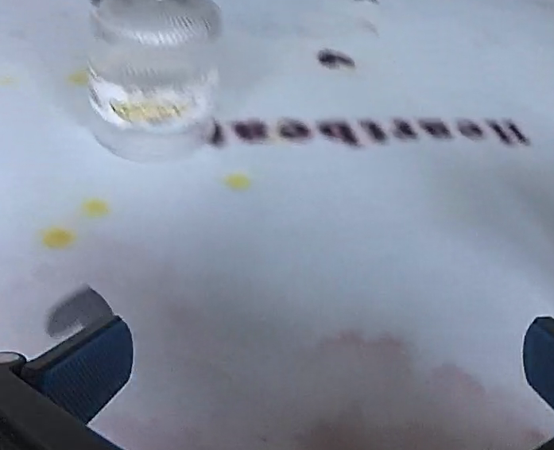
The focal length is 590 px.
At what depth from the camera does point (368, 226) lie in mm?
283

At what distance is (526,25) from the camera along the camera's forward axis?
1.807ft

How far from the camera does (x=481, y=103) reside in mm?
397

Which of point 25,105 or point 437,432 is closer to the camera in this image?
point 437,432

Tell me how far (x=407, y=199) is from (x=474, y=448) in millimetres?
143

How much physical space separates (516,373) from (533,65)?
34.3 cm

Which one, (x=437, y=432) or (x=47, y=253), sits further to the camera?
(x=47, y=253)

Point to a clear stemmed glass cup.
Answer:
[156,38]

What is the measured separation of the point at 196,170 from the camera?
30.3cm

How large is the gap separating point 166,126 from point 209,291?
0.315ft

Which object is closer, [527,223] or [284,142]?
[527,223]

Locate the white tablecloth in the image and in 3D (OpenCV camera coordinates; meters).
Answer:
(329, 223), at (0.025, 0.000, 0.280)

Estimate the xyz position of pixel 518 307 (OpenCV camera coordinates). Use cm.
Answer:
(10.7, 3.8, 24.9)

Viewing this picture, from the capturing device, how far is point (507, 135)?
1.202 ft

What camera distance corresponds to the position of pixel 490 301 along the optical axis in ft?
0.822

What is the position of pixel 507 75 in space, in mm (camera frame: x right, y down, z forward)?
(185, -119, 443)

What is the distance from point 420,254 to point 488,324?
0.048 m

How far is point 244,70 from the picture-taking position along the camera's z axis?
39.4 cm

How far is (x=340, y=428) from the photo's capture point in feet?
0.646
